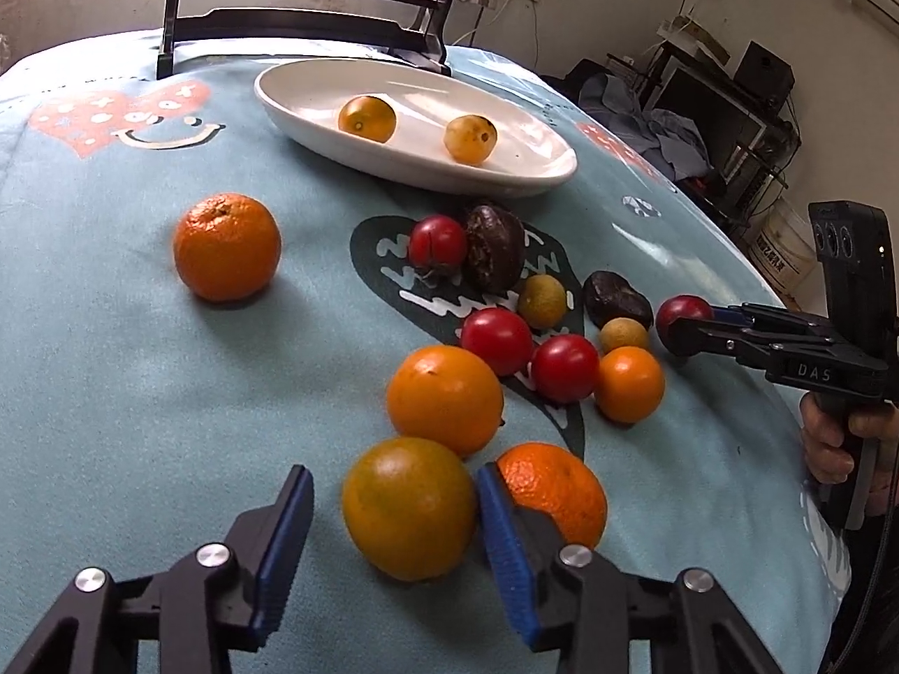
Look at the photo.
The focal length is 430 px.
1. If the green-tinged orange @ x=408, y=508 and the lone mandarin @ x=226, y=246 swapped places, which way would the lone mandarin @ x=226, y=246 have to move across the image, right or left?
Right
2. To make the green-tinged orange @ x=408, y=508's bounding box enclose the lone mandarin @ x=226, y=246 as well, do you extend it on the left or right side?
Left
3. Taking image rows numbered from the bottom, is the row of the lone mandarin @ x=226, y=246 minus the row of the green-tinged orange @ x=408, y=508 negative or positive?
Positive
